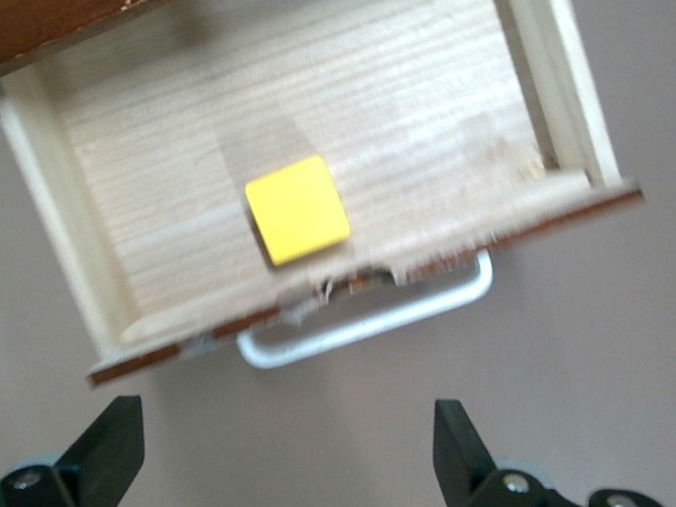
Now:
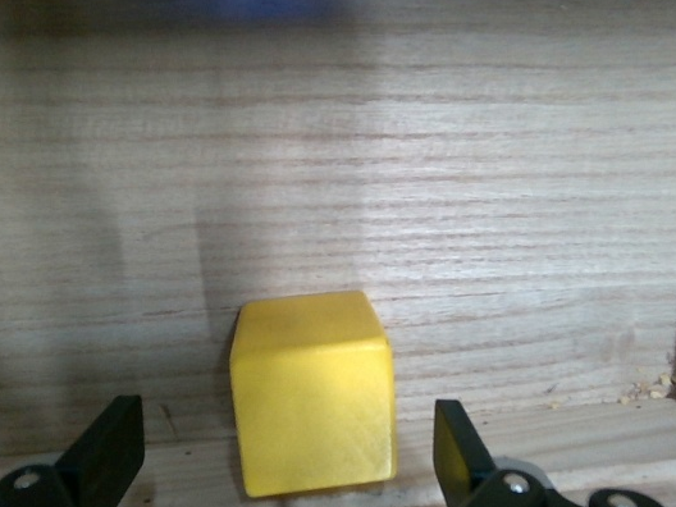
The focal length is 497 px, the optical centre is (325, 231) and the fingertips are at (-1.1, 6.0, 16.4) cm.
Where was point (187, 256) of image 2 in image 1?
[220, 167]
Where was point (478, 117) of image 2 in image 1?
[353, 39]
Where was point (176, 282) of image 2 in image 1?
[218, 183]
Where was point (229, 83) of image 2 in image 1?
[215, 66]
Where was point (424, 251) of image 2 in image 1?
[349, 124]
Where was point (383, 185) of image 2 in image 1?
[313, 94]
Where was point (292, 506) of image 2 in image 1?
[306, 275]
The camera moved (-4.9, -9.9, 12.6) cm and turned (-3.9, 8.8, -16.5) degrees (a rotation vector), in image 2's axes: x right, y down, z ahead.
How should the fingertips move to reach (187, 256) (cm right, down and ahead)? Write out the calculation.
Match in image 1: (220, 167)
Lens distortion: small
Corrected for the turn = (220, 167) rotated by (3.9, -8.8, 16.5) degrees = (165, 89)
Parallax in y = 89 - 256 = -167 px
Pixels from centre = 89 - 231 = -142 px
Depth = (focal length × move down - pixels from centre × move ahead) / parallax = (497 × (-9.9) - (-142) × 12.6) / (-167) = (-4920.3 - (-1789.2)) / (-167) = -3131.1 / (-167) = 18.7 cm
Right of the camera = (x - centre x) × depth / focal length = (187 - 325) × 18.7 / 497 = -5.2 cm
Down from the camera = (y - centre y) × depth / focal length = (256 - 231) × 18.7 / 497 = 0.9 cm
From the fingertips = (right, down, depth) - fingertips = (-5.2, 0.9, 18.7) - (-1.1, 6.0, 16.4) = (-4.1, -5.1, 2.3) cm
Between the fingers? no
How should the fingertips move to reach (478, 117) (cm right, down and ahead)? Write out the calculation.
Match in image 1: (353, 39)
Lens distortion: small
Corrected for the turn = (353, 39) rotated by (3.9, -8.8, 16.5) degrees = (337, 6)
Parallax in x = 337 - 478 = -141 px
Pixels from centre = 337 - 325 = 12 px
Depth = (focal length × move right - pixels from centre × move ahead) / parallax = (497 × (-4.9) - 12 × 12.6) / (-141) = (-2435.3 - 151.2) / (-141) = -2586.5 / (-141) = 18.3 cm
Right of the camera = (x - centre x) × depth / focal length = (478 - 325) × 18.3 / 497 = 5.6 cm
Down from the camera = (y - centre y) × depth / focal length = (117 - 231) × 18.3 / 497 = -4.2 cm
From the fingertips = (right, down, depth) - fingertips = (5.6, -4.2, 18.3) - (-1.1, 6.0, 16.4) = (6.7, -10.2, 1.9) cm
Between the fingers? no
